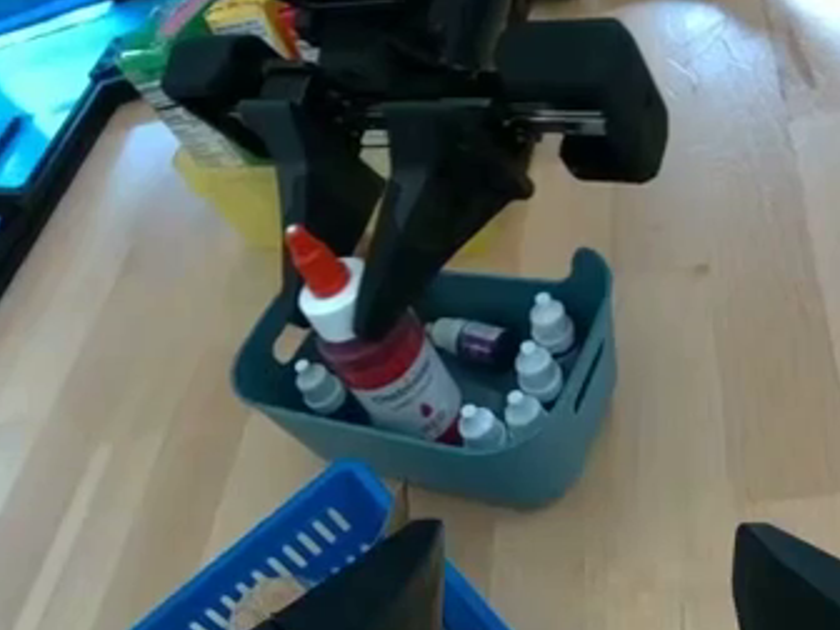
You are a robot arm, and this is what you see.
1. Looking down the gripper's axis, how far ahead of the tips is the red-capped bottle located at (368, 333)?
about 0.169 metres
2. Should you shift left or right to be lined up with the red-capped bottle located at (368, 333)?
left
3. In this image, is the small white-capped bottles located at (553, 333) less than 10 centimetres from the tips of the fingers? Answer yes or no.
no
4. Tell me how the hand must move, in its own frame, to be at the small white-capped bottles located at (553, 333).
right: 0.006 metres / down: 0.026 metres / forward: 0.228 metres
